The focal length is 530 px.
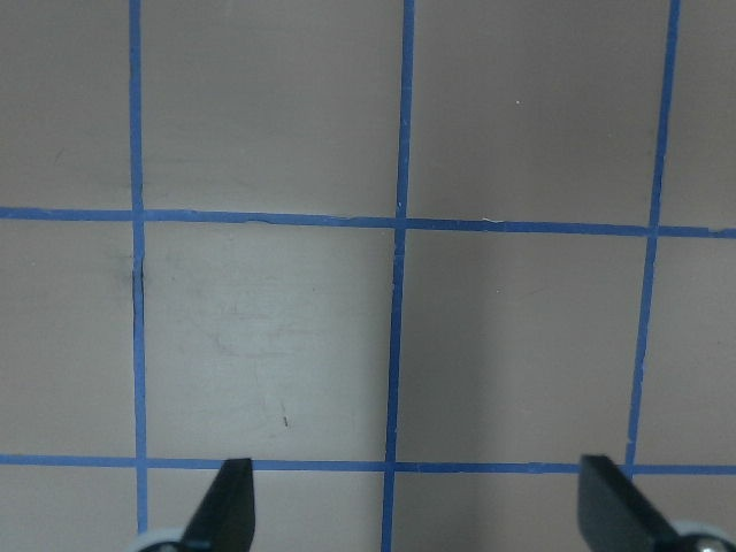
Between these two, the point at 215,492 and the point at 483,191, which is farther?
the point at 483,191

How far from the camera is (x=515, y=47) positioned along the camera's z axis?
0.48m

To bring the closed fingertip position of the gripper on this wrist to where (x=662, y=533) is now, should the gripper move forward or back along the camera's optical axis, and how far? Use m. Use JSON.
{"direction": "back", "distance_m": 0.051}

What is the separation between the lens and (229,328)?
50.1 cm

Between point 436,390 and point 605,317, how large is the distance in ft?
0.58

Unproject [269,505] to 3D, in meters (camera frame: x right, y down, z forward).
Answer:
(-0.102, 0.227, 0.523)

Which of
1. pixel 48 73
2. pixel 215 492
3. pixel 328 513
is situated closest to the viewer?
pixel 215 492

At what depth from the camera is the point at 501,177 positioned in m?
0.49

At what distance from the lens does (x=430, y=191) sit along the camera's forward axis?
19.36 inches

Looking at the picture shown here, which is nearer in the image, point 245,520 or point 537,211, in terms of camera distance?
point 245,520

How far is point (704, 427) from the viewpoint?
52.8 cm

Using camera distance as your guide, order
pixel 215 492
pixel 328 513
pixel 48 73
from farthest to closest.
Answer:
1. pixel 328 513
2. pixel 48 73
3. pixel 215 492

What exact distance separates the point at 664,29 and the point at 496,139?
7.13 inches

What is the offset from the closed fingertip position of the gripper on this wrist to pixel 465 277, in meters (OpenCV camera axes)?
(0.075, -0.056, 0.342)

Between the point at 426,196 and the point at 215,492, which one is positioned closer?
the point at 215,492

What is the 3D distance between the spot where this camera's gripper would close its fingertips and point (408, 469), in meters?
0.39

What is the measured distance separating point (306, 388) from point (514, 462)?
0.717 feet

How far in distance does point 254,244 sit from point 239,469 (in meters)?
0.37

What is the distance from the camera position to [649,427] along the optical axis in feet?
1.73

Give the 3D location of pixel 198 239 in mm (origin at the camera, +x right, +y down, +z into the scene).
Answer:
(-161, -32, 490)

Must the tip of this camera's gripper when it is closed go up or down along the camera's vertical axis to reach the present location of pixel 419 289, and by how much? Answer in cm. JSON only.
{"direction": "up", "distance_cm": 4.5}

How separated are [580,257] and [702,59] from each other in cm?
21.0

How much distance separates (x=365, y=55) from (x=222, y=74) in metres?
0.13

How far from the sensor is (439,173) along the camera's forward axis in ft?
1.61

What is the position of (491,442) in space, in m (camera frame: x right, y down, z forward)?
(0.116, 0.164, 0.523)

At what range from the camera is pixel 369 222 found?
0.49 metres

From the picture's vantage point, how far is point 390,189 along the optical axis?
49.0 cm
